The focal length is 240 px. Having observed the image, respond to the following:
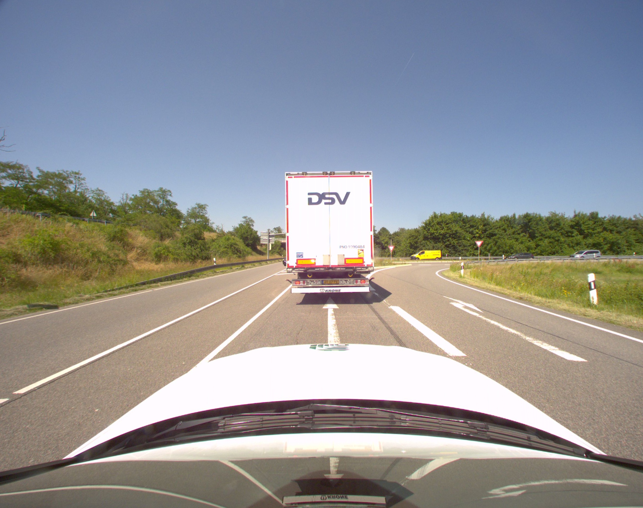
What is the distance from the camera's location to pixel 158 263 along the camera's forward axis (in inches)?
878

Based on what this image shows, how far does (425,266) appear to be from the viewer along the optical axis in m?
28.9

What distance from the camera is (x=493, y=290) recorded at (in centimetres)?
1026

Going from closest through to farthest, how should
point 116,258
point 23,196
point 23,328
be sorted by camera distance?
1. point 23,328
2. point 116,258
3. point 23,196

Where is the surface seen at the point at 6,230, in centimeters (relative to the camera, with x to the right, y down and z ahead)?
(-1854, -128, 1395)

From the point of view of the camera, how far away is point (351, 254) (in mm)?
7530

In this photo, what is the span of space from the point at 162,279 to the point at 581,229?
7491 cm

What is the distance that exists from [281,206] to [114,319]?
507cm

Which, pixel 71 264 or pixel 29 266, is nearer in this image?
pixel 29 266

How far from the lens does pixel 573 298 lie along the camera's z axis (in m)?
8.83

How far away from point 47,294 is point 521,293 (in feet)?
59.7

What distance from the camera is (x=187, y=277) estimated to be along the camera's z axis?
15.6 m

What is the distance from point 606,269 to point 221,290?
150 feet

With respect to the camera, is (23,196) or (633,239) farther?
(633,239)

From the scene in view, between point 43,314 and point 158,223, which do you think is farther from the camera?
point 158,223

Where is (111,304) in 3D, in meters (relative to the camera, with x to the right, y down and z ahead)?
(-6.93, 1.67, 7.77)

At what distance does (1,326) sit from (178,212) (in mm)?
68430

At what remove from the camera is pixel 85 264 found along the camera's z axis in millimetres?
14974

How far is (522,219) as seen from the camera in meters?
53.6

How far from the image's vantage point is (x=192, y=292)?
1012cm

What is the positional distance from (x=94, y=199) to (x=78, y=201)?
7832 millimetres

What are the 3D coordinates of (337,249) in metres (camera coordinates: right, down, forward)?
(0.34, -0.09, 7.30)

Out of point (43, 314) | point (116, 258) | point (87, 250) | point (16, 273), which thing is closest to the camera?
point (43, 314)
